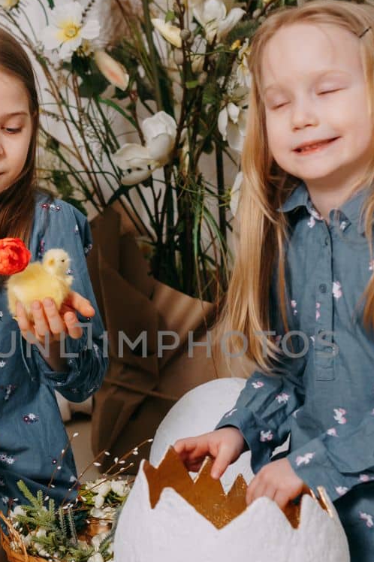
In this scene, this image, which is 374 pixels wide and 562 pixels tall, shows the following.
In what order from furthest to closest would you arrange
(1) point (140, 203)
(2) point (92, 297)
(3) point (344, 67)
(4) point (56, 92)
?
(1) point (140, 203)
(4) point (56, 92)
(2) point (92, 297)
(3) point (344, 67)

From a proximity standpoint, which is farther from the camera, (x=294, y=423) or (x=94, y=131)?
(x=94, y=131)

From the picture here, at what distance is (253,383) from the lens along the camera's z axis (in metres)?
1.59

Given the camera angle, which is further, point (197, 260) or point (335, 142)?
point (197, 260)

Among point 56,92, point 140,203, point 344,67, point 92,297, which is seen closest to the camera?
point 344,67

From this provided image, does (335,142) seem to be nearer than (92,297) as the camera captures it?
Yes

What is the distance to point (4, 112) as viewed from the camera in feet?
5.40

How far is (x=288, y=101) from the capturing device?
4.78ft

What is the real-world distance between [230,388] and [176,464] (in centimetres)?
27

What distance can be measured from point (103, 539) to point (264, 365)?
0.33 metres

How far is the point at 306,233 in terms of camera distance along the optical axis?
1535 mm

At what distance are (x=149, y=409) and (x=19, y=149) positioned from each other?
0.61 m

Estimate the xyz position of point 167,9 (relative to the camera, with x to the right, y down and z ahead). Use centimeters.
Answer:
(-4, -52, 224)

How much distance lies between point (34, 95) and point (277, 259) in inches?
17.6

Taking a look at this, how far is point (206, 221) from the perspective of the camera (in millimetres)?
1937

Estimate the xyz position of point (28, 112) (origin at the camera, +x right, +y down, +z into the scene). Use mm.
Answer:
(-231, -244, 1685)

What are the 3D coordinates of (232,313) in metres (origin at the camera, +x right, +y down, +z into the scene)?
(0.06, 0.05, 1.59)

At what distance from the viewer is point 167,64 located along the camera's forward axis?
6.63ft

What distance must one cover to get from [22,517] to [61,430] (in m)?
0.19

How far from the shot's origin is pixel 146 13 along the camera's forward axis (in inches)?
76.9

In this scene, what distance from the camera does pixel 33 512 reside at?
162 centimetres

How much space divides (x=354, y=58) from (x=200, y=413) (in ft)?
1.85

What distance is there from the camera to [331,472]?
1339mm
